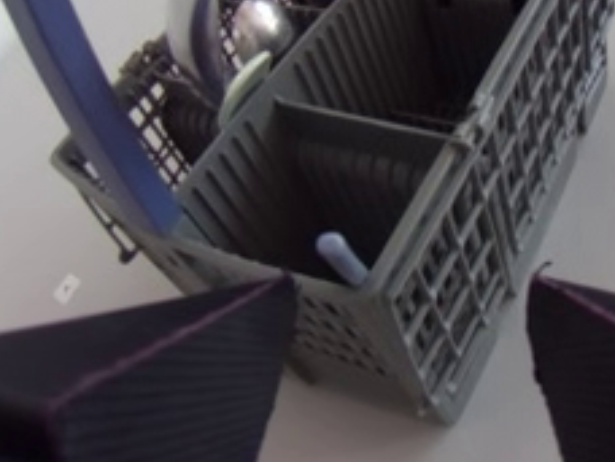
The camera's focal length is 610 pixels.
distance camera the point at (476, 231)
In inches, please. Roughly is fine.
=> 7 in
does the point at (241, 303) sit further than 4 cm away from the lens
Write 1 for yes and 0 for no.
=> 1
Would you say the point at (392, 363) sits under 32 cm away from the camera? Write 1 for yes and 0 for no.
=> 1
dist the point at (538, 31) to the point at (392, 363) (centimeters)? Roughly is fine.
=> 11 cm
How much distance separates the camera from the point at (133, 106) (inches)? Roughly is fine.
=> 9 in
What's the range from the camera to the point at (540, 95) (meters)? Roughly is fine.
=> 0.20 m
